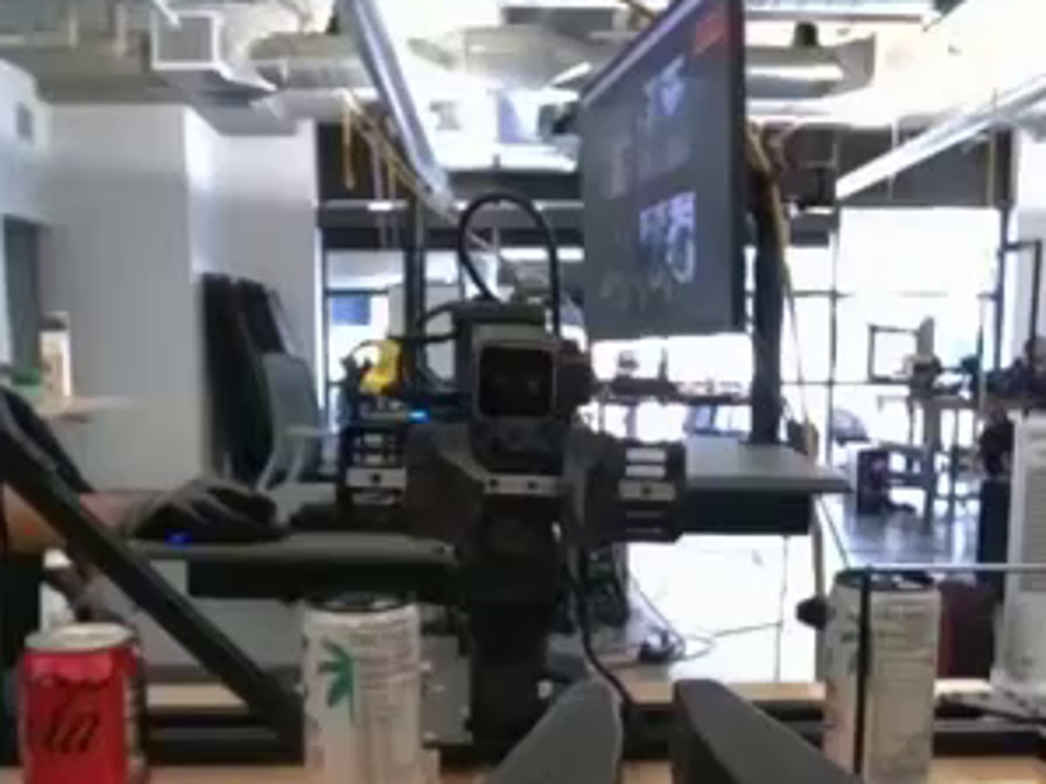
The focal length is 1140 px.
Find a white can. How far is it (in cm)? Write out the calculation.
Pixel: (365, 628)
Edge pixels: (309, 760), (424, 755)
Size in pixels = √((424 − 309)² + (760 − 755)²) = 115 px
Physical size ≈ 5.6 cm
Depth = focal length × physical size / size in pixels = 1140 × 5.6 / 115 = 55.5 cm
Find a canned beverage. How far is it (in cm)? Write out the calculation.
Pixel: (85, 778)
Edge pixels: (22, 747), (141, 747)
Size in pixels = 141 − 22 = 119 px
Physical size ≈ 5.9 cm
Depth = focal length × physical size / size in pixels = 1140 × 5.9 / 119 = 56.5 cm
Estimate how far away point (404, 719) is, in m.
0.552
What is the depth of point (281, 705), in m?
0.760
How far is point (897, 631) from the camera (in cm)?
52.9
